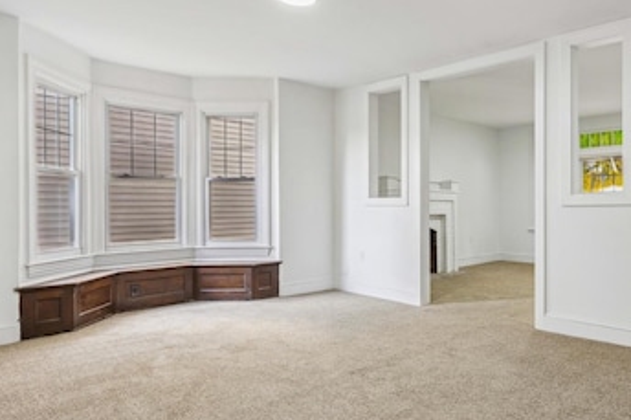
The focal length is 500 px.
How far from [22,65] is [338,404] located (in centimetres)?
374

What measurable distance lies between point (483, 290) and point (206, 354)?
141 inches

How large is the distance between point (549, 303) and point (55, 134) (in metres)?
4.70

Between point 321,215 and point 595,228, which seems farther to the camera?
point 321,215

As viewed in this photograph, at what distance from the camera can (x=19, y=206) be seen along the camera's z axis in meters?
4.41

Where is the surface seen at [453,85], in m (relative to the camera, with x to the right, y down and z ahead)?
(1.73, -1.54, 5.94)

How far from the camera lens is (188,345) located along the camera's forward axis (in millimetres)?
4037

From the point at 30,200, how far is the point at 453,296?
4182 mm

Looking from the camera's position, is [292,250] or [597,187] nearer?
[292,250]

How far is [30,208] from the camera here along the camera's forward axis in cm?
456

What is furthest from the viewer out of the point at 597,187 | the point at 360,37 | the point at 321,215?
the point at 597,187

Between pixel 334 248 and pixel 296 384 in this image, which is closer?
pixel 296 384

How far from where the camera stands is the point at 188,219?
6.08 meters

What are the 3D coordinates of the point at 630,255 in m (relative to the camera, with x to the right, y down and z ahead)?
(2.35, 0.35, 3.34)

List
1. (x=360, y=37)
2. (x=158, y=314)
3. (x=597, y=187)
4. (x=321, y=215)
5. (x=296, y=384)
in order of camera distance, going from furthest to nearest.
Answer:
(x=597, y=187) > (x=321, y=215) > (x=158, y=314) > (x=360, y=37) > (x=296, y=384)

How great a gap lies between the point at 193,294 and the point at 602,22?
16.1 ft

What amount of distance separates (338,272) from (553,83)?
11.5ft

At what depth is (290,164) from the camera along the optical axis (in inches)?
238

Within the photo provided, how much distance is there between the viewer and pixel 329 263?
6.37m

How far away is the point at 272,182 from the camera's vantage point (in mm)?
6053

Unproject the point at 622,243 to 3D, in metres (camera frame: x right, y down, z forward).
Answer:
(2.32, 0.25, 3.39)

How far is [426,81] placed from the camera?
523 centimetres

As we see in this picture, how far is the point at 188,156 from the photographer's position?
610 cm
